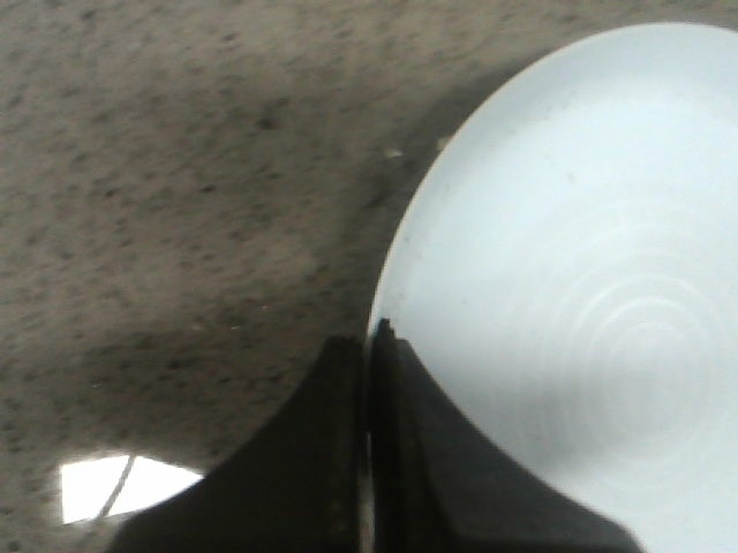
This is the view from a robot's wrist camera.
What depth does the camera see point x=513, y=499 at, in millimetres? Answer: 66 mm
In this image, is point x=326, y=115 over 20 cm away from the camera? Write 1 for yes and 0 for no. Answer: 0
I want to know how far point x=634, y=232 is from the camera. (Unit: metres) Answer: 0.166 m
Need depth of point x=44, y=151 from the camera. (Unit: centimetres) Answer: 14.9 cm
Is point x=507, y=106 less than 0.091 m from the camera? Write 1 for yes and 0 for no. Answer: 0
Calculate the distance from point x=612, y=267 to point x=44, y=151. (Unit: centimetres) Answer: 15.9 cm
